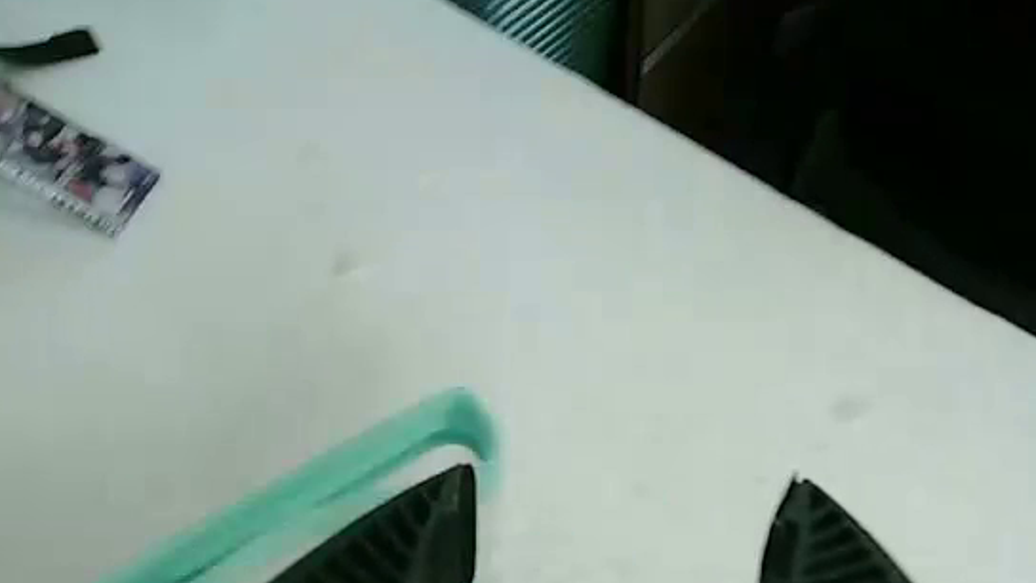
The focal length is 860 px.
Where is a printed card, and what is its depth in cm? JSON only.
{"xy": [48, 153], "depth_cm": 45.4}
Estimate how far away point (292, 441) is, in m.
0.411
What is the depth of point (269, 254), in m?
0.462
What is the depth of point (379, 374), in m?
0.433
